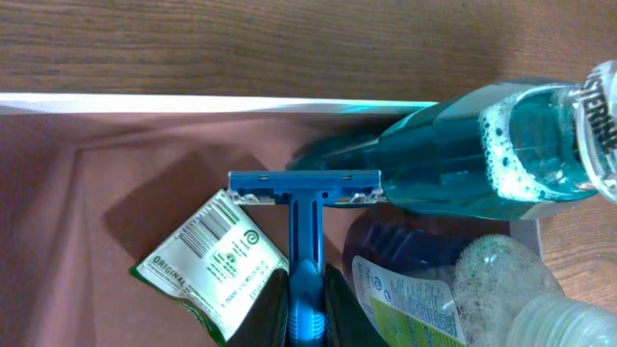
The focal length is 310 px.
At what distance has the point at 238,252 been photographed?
152 millimetres

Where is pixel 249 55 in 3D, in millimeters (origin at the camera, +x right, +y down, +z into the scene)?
(-37, -74, 194)

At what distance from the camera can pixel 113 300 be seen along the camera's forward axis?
15.6cm

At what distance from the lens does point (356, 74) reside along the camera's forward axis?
22.0cm

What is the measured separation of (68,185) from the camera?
155 millimetres

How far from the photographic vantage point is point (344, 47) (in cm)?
21.9

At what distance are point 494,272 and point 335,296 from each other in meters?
0.075

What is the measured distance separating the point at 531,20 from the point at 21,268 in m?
0.426

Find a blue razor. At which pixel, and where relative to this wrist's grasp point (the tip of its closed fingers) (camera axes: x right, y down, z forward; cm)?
[306, 194], offset (0.0, -2.8, -0.5)

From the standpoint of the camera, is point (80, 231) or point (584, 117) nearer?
point (584, 117)

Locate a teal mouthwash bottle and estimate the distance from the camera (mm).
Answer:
(501,145), 70 mm

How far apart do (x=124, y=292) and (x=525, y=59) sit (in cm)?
36.4

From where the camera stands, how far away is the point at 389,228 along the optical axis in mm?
178

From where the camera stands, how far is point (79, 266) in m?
0.154

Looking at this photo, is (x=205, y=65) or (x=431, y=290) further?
(x=205, y=65)

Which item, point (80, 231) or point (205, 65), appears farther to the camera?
point (205, 65)

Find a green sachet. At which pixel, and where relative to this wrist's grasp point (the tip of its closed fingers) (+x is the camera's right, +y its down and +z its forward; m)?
(207, 265), offset (-0.047, 0.010, 0.053)

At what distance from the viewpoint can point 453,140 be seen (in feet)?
0.260

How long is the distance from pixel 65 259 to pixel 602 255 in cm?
44.1

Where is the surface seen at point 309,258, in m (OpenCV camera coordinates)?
(0.000, 0.022, 0.083)
